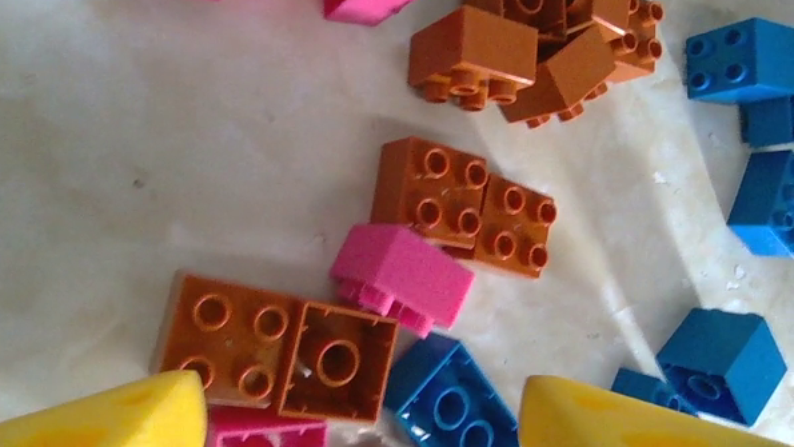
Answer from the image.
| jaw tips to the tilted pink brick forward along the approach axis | 5.8 cm |
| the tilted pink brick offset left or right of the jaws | 1.1 cm right |
